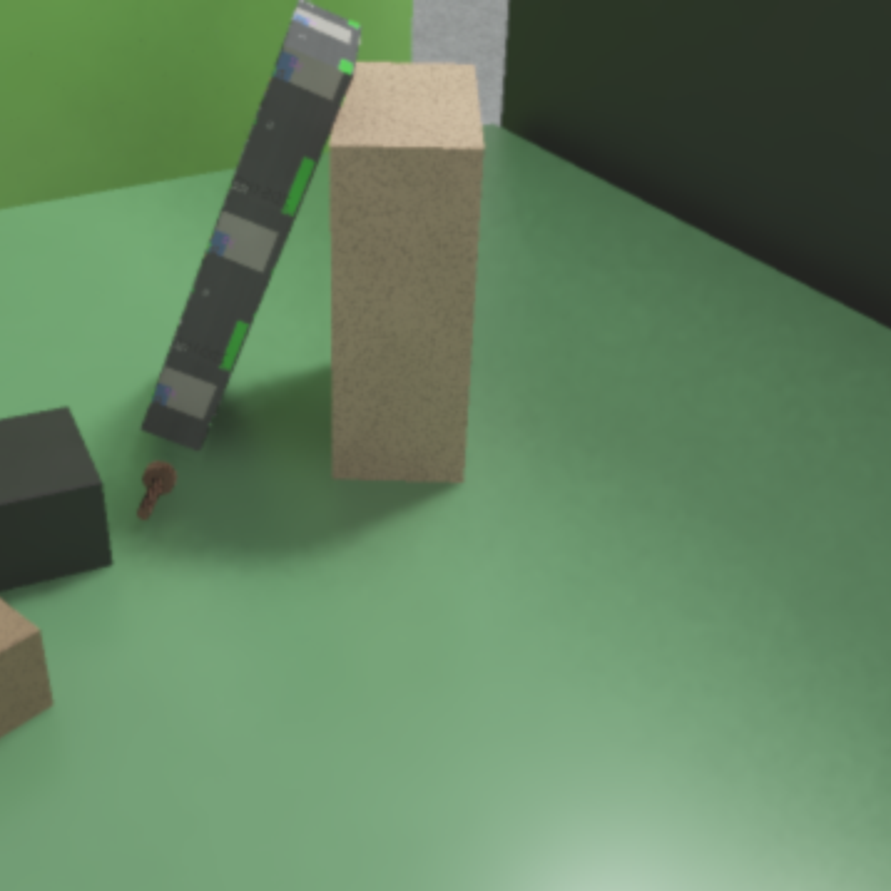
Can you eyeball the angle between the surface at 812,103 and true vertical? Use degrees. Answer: 0 deg.
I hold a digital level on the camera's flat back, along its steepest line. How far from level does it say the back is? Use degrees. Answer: 58 deg.
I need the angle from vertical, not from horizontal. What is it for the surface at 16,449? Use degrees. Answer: 90 deg.
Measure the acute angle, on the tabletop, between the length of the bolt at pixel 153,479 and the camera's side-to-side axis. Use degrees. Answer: 86 deg.
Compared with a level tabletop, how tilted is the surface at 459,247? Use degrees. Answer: 90 deg.
